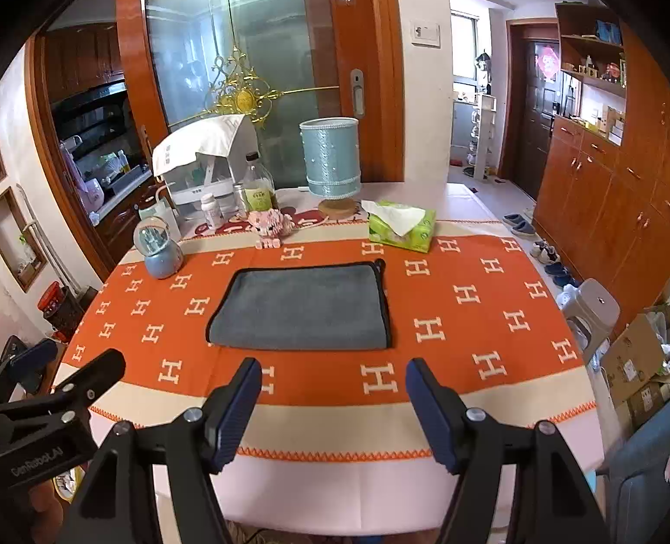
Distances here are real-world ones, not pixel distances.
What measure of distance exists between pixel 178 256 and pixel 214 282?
0.143 metres

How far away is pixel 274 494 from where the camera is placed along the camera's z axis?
230 millimetres

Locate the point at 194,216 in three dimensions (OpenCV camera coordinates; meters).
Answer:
(-0.462, -0.190, 0.780)

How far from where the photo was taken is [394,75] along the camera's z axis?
60.3 centimetres

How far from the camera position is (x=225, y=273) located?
1.782 ft

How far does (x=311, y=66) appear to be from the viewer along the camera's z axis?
2.030 ft

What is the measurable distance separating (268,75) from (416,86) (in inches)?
17.38

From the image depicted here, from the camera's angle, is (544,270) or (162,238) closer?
(162,238)

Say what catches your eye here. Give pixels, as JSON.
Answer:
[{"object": "grey stool", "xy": [591, 306]}]

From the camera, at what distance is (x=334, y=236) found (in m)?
0.608

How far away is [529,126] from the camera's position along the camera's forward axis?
2059 mm

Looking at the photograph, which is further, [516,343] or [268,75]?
[268,75]

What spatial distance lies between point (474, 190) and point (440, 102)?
212.1 centimetres

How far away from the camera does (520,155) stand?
2363 millimetres

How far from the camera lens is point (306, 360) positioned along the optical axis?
374 millimetres

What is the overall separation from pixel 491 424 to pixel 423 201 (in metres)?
0.728

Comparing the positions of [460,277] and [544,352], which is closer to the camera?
[544,352]

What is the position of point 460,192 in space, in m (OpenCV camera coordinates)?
(0.402, -0.263, 0.761)
